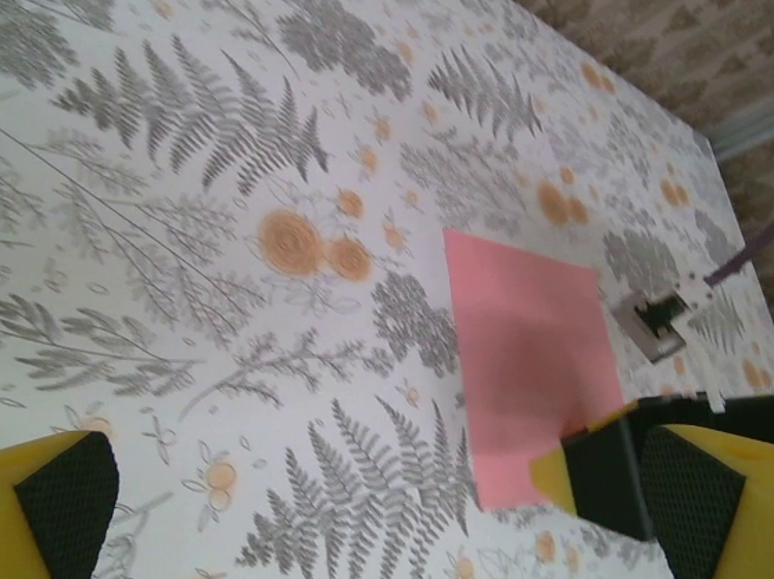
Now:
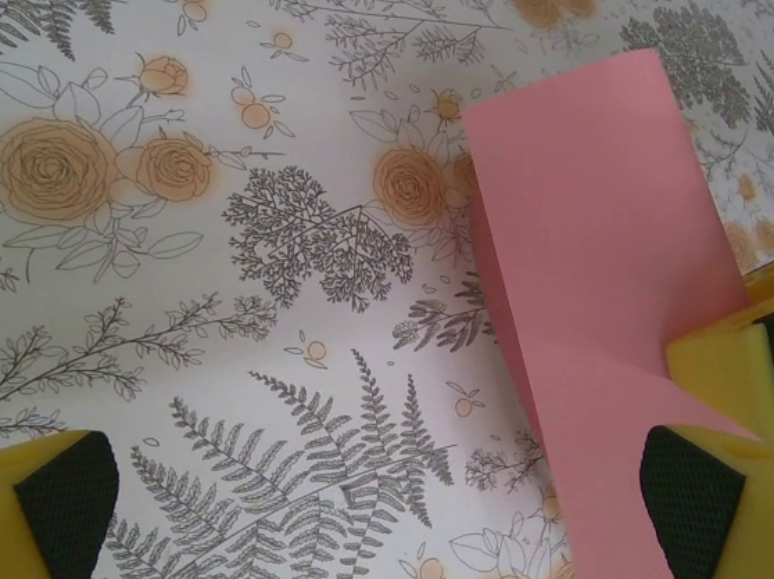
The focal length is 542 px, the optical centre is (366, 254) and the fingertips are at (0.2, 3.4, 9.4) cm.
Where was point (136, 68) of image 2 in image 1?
[337, 195]
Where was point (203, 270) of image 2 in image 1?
[357, 325]
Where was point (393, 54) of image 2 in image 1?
[470, 221]
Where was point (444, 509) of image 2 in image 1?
[476, 526]
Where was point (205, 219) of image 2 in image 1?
[362, 294]
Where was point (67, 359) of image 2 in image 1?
[283, 357]
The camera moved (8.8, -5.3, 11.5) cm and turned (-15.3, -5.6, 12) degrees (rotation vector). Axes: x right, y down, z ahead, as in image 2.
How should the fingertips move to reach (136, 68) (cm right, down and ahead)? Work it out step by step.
Match in image 1: (337, 195)
Lens distortion: small
Corrected for the turn = (337, 195) rotated by (15.3, 5.6, -12) degrees = (362, 44)
Shift in x = 362 - 136 = 226 px
Pixels from centre = 362 - 366 = -4 px
Depth = (focal length * move right - pixels from centre * move ahead) / shift = (542 * 8.8 - (-4) * 11.5) / 226 = (4769.6 - (-46)) / 226 = 4815.6 / 226 = 21.3 cm
Right of the camera = (x - centre x) * depth / focal length = (136 - 366) * 21.3 / 542 = -9.0 cm
Down from the camera = (y - centre y) * depth / focal length = (68 - 254) * 21.3 / 542 = -7.3 cm
From the fingertips = (right, down, depth) - fingertips = (-9.0, -7.3, 21.3) - (0.2, 3.4, 9.4) = (-9.2, -10.7, 11.9) cm
Would closing now pinch that exact spot? no
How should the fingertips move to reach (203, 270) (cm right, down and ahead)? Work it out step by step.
Match in image 1: (357, 325)
Lens distortion: small
Corrected for the turn = (357, 325) rotated by (15.3, 5.6, -12) degrees = (410, 175)
Shift in x = 410 - 203 = 207 px
Pixels from centre = 410 - 366 = 44 px
Depth = (focal length * move right - pixels from centre * move ahead) / shift = (542 * 8.8 - 44 * 11.5) / 207 = (4769.6 - 506) / 207 = 4263.6 / 207 = 20.6 cm
Right of the camera = (x - centre x) * depth / focal length = (203 - 366) * 20.6 / 542 = -6.2 cm
Down from the camera = (y - centre y) * depth / focal length = (270 - 254) * 20.6 / 542 = 0.6 cm
From the fingertips = (right, down, depth) - fingertips = (-6.2, 0.6, 20.6) - (0.2, 3.4, 9.4) = (-6.4, -2.8, 11.2) cm
Would closing now pinch that exact spot? no
